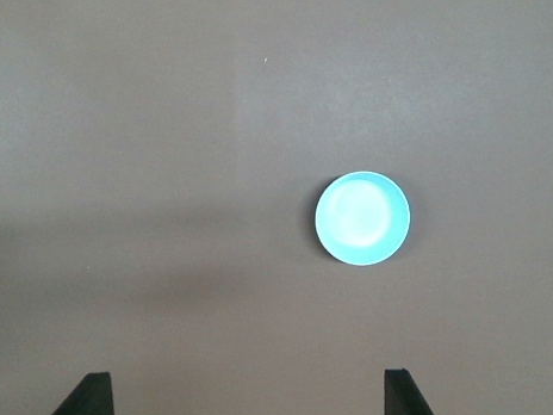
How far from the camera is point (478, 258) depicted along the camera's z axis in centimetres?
63.4

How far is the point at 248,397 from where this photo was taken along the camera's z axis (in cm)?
66.8

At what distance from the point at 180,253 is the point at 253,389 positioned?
22.4 cm

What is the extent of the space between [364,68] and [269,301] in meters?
0.340

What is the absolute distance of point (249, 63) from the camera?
606 millimetres

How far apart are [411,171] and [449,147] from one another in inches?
2.34

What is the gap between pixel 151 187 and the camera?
2.069ft

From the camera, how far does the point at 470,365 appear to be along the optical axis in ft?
2.146

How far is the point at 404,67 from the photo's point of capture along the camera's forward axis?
1.979 ft

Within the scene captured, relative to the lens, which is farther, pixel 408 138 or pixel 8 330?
pixel 8 330

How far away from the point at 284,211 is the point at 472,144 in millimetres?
268

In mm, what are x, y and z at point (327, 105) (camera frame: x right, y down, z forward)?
(67, -135, 612)

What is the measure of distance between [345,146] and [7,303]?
52.6 centimetres

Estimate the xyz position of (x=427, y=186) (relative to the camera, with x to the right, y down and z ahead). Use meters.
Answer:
(0.204, -0.028, 0.623)

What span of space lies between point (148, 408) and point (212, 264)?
24.0 centimetres

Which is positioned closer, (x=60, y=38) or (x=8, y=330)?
(x=60, y=38)

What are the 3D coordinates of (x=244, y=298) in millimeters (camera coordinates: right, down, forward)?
(-44, 128, 648)

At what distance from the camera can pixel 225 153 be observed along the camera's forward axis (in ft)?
2.042

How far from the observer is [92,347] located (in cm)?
66.3

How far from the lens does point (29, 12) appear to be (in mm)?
604

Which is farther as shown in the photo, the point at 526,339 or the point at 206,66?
the point at 526,339
